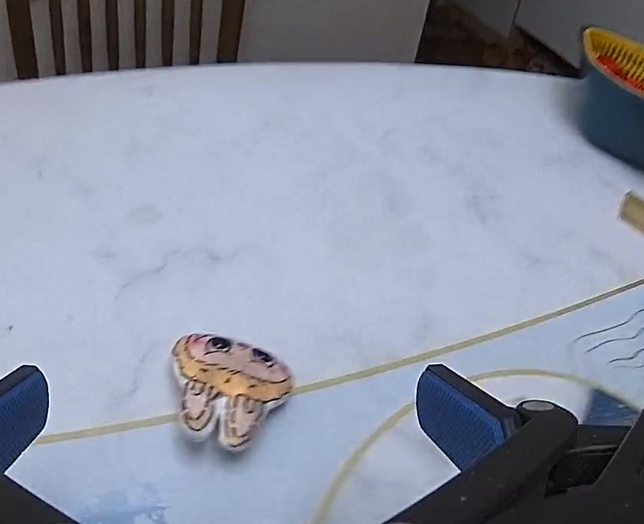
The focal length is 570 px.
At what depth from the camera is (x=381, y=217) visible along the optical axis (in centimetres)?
35.8

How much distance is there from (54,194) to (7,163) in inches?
1.94

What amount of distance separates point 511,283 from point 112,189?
250 mm

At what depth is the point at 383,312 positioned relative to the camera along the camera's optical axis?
0.304m

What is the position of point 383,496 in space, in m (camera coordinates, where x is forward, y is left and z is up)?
(0.231, -0.029, -0.100)

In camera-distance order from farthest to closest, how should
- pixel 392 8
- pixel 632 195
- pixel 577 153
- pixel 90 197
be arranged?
pixel 392 8
pixel 577 153
pixel 632 195
pixel 90 197

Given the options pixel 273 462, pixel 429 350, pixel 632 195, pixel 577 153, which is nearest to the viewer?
pixel 273 462

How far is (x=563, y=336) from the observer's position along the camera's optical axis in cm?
31.7

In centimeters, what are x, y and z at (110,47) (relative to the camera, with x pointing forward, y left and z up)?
(96.1, 38.5, 40.0)

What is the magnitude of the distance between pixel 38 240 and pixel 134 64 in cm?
84.3

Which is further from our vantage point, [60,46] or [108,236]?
[60,46]

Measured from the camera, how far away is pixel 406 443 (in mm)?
251

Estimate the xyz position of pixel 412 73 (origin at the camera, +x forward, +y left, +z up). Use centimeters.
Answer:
(51.4, -8.8, 17.5)

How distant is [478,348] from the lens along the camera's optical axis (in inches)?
11.76

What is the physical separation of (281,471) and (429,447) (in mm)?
70

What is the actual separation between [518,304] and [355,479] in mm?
154

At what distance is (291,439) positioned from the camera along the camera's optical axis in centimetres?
24.2

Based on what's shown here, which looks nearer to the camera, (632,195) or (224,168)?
(224,168)

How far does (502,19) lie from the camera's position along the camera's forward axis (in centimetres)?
255.0

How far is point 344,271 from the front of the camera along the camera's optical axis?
320 mm

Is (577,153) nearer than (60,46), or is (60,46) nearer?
(577,153)

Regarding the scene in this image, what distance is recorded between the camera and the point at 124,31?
96.9 cm

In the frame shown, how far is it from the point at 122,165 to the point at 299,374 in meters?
0.180
